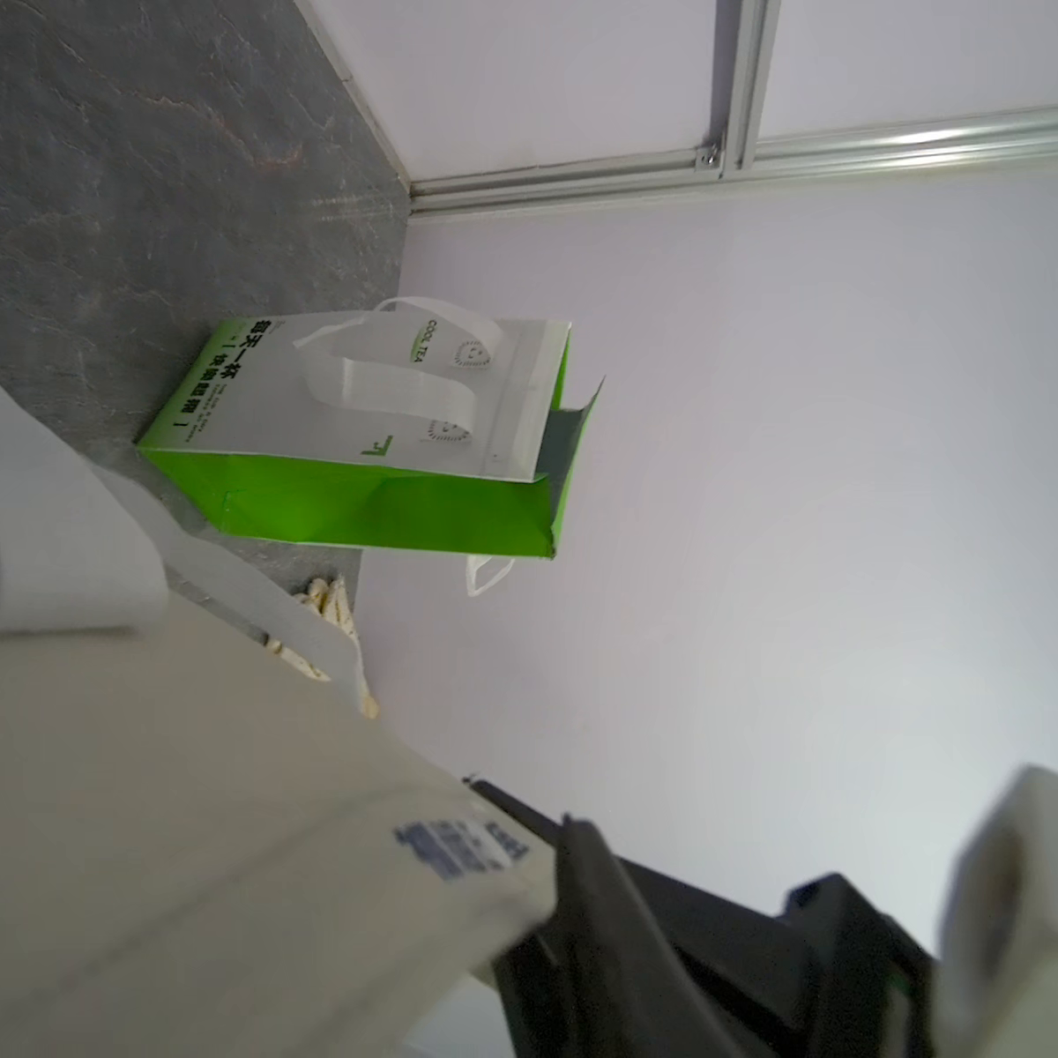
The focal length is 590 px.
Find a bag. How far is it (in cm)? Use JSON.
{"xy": [377, 428], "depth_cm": 34.0}
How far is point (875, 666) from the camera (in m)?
0.595
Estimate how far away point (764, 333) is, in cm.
65.6
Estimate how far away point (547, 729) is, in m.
0.681
